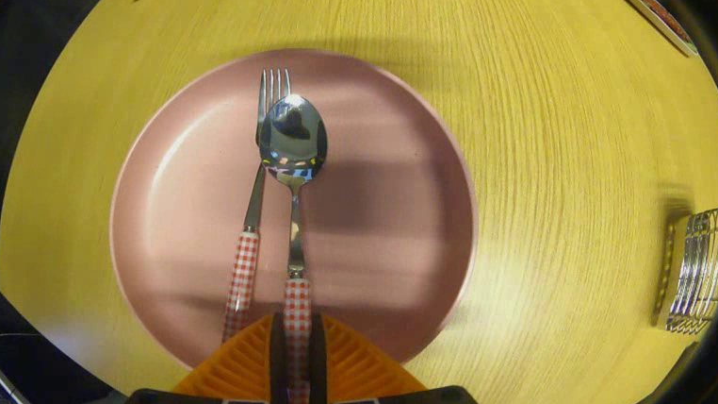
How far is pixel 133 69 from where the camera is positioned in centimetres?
21.4

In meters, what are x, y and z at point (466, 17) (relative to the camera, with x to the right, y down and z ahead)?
(0.093, -0.161, 0.190)

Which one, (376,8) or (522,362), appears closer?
(522,362)

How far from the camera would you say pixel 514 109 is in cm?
17.3

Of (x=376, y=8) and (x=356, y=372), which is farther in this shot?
(x=376, y=8)

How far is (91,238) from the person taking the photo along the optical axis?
178 millimetres

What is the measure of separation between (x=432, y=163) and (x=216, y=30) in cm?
22.5

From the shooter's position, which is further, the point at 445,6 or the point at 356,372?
the point at 445,6

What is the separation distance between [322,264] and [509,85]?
0.175m

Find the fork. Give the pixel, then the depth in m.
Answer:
[254, 206], 0.162 m

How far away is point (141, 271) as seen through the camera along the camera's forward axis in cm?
15.0

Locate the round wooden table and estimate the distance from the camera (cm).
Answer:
[539, 130], 16.8 cm

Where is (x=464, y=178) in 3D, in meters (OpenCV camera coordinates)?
(0.050, -0.012, 0.139)

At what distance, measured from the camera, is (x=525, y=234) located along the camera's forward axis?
15.9 centimetres

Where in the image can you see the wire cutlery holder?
(701, 267)

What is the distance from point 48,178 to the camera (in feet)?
0.651

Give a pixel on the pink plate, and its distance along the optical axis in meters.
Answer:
(388, 225), 0.157 meters

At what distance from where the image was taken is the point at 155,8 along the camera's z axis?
237 mm

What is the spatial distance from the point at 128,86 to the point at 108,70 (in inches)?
2.59

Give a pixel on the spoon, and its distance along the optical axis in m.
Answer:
(294, 159), 0.163 m

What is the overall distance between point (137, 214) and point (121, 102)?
14.7 cm

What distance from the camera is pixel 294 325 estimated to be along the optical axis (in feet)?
0.416
